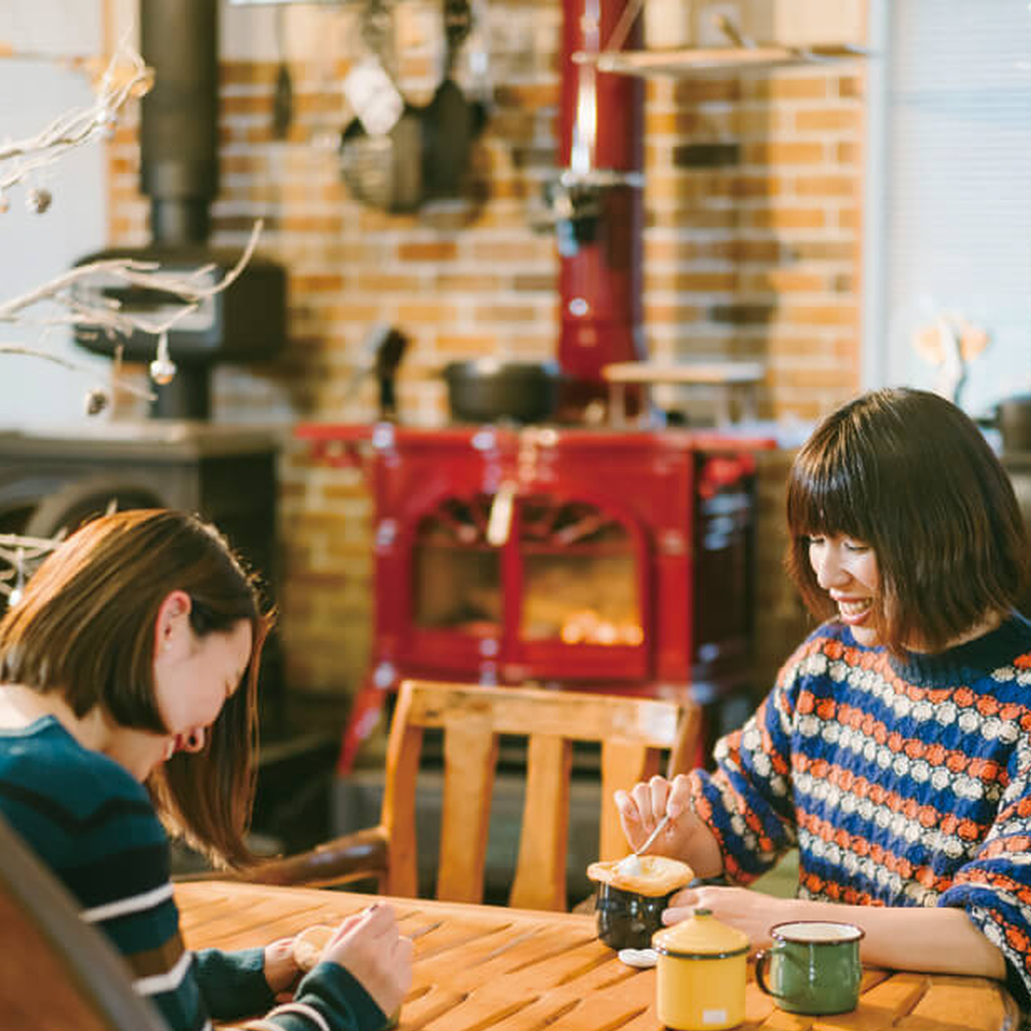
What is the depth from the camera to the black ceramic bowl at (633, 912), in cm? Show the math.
Edges: (595, 904), (668, 904)
Real size parallel to the image plane ≈ 6.8 cm
Size in the image = 668 − 595 = 73 px
Focal length ≈ 2190 px
Distance from the camera = focal length × real size ÷ size in the image = 2190 × 6.8 ÷ 73 = 204.0 cm
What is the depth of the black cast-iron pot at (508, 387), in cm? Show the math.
Edges: (447, 389), (558, 391)
Real size parallel to the image plane ≈ 22.4 cm
Size in the image = √((558 − 447)² + (391 − 389)²) = 111 px
Distance from the camera = focal length × real size ÷ size in the image = 2190 × 22.4 ÷ 111 = 441.9 cm
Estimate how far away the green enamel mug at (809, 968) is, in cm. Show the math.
Edges: (756, 968), (861, 968)
Real size parallel to the image plane ≈ 8.8 cm
Size in the image = 861 − 756 = 105 px
Distance from the camera = focal length × real size ÷ size in the image = 2190 × 8.8 ÷ 105 = 183.5 cm
